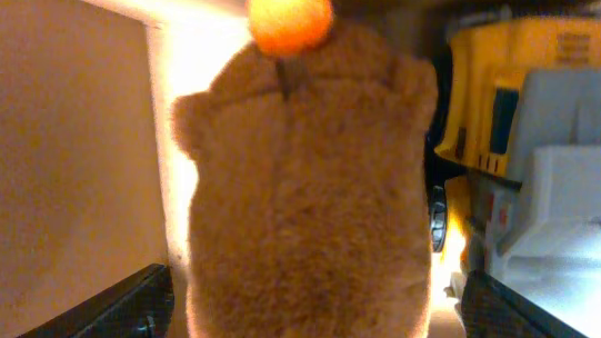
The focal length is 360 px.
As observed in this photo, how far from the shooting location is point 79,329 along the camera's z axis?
64 mm

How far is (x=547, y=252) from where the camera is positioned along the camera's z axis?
0.086 metres

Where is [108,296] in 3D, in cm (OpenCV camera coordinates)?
(-3.9, 2.6, 7.5)

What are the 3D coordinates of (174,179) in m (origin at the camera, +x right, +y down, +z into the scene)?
(-0.057, 0.005, 0.167)

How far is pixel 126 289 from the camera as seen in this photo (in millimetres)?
78

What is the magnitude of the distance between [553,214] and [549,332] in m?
0.027

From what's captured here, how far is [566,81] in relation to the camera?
7.6 centimetres

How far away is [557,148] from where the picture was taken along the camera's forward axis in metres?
0.074

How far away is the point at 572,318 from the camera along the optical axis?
0.091 meters

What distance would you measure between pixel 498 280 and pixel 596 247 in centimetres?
2.5

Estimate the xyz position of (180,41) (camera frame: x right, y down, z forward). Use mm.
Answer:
(-50, -53, 152)

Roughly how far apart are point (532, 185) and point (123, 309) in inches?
3.63

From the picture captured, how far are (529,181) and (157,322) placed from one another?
9.2cm

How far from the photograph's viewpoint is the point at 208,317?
0.083 meters

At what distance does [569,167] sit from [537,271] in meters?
0.031

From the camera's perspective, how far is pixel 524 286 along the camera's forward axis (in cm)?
9.0

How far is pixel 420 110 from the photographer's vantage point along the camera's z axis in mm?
90
